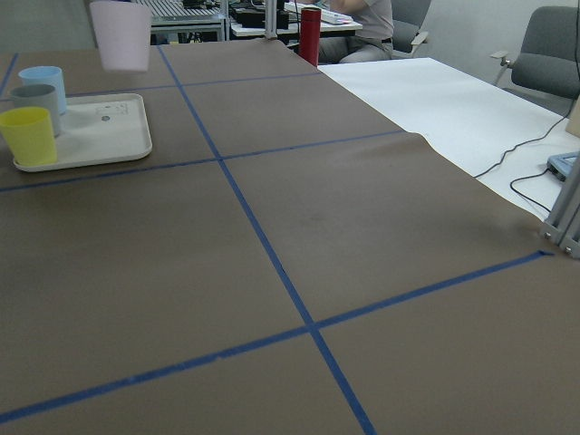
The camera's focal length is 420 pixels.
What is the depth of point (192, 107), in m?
0.942
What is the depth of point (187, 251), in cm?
54.5
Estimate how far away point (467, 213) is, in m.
0.640
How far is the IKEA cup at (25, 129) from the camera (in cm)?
69.8
